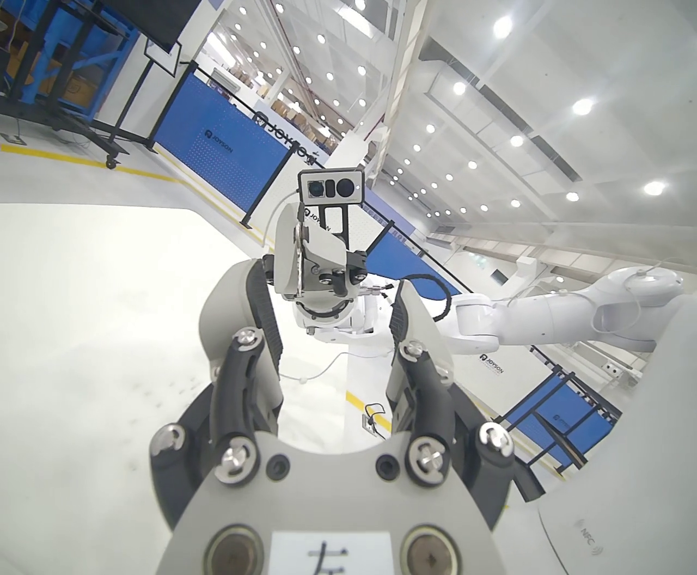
> At what distance from the camera does the thin bright strip at [298, 257] appear? In m, please. Reply in plain English.
Roughly 0.16 m.
> I'd like to know the distance between pixel [478, 33] and the thin bright strip at [298, 257]. In m, please. Reply in plain English.
Estimated: 4.45 m.
> Estimate the true distance between pixel [189, 121] and pixel [420, 181]. In m, please. Reply in plain English.
I'd say 5.19 m.
> Depth to pixel [294, 5], please. In m, please. Reply in plain English.
Around 4.38 m.
> Guess how far pixel [316, 8] is from the lens. In m, please. Reply in plain English.
I'd estimate 4.13 m.
> Determine the distance from pixel [316, 8] to pixel [492, 66]. In m, please. Reply in plain English.
About 3.19 m apart.
> Camera-wise, pixel [478, 33] or pixel [420, 181], which is closer? Reply in plain English.
Pixel [478, 33] is in front.
> Looking at this photo, what's the depth of pixel [218, 93]? In m, please. Reply in plain English.
2.87 m.
